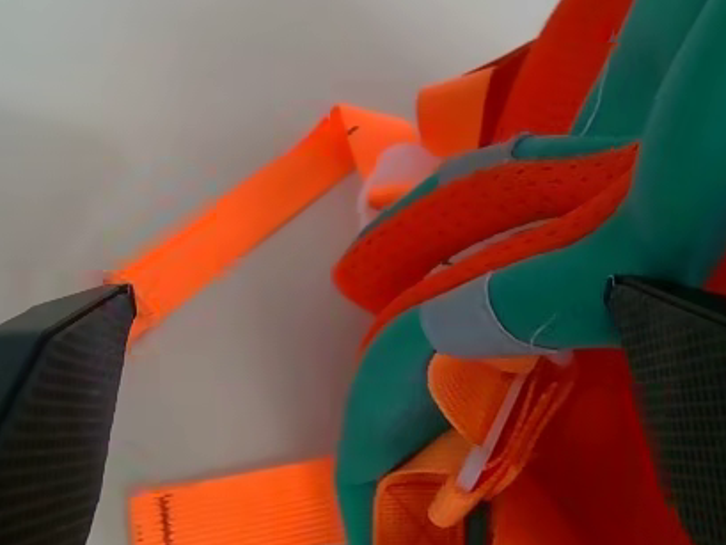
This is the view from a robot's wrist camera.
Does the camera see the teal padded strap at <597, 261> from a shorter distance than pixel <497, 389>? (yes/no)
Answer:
yes
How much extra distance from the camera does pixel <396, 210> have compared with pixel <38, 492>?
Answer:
78 mm
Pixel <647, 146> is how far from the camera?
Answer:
92 mm
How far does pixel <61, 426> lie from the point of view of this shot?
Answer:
73 mm
